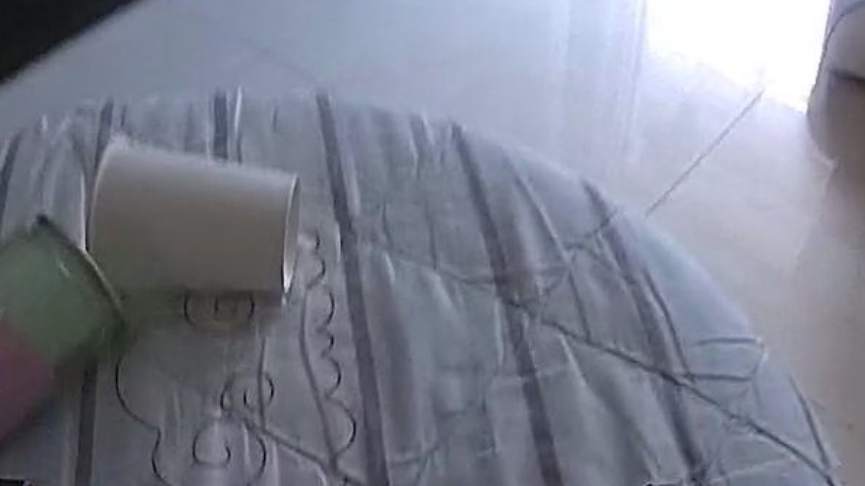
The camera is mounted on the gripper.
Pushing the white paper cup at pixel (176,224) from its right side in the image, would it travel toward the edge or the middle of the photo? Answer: the edge
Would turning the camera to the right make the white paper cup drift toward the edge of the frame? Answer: yes
